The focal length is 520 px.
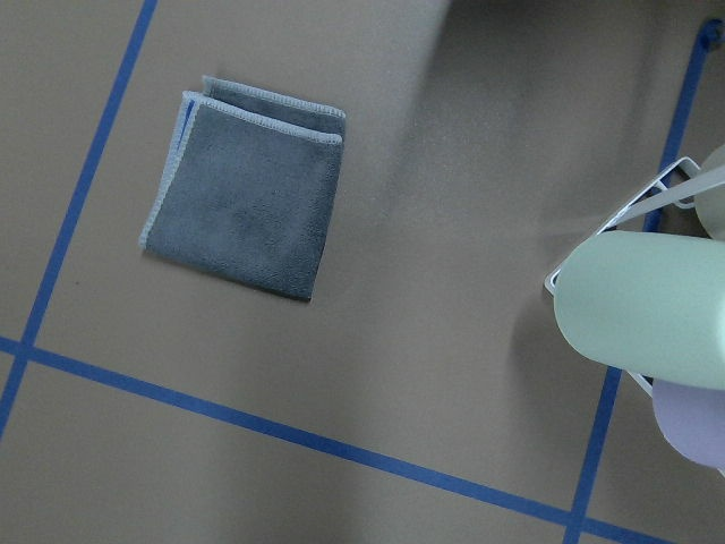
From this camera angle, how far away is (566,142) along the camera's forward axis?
0.37 meters

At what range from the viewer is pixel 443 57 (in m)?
0.38

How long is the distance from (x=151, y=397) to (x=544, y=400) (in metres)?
0.27

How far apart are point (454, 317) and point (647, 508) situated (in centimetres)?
17.9

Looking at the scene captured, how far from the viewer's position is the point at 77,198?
379 mm

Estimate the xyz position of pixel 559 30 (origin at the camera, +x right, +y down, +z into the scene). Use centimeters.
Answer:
(14.2, -17.5, 38.1)

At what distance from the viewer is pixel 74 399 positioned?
1.199ft

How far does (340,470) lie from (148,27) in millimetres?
350

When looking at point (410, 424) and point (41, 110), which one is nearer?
point (410, 424)

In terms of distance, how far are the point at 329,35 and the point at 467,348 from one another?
0.25 meters

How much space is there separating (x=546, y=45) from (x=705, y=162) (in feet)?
0.45

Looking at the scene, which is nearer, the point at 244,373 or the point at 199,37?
the point at 244,373

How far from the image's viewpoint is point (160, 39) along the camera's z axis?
38.9 cm

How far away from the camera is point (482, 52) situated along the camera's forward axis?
38.1cm

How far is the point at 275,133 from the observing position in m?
0.37

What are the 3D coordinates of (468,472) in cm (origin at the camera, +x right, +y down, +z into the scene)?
(7.1, 13.6, 35.4)

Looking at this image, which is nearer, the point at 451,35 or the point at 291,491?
the point at 291,491

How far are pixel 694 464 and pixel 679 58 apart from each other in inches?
11.20

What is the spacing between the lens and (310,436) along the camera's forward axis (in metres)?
0.36

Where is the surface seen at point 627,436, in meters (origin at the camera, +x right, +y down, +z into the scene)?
(0.177, 0.112, 0.353)

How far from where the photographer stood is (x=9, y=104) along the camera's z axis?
0.39 meters
